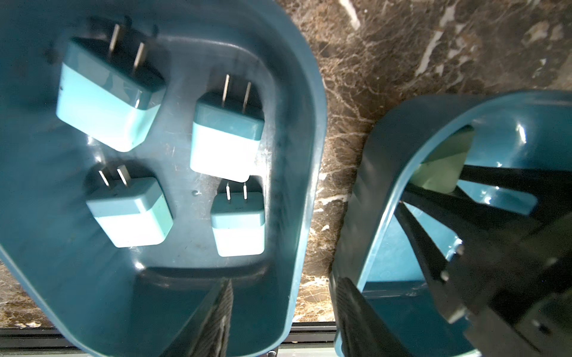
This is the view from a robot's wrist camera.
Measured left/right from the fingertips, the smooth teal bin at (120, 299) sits fourteen centimetres to the left.
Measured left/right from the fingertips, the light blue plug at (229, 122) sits three centimetres to the left.
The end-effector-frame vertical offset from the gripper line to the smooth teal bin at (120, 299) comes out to eight centimetres down.
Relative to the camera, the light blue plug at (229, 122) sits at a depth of twelve centimetres.
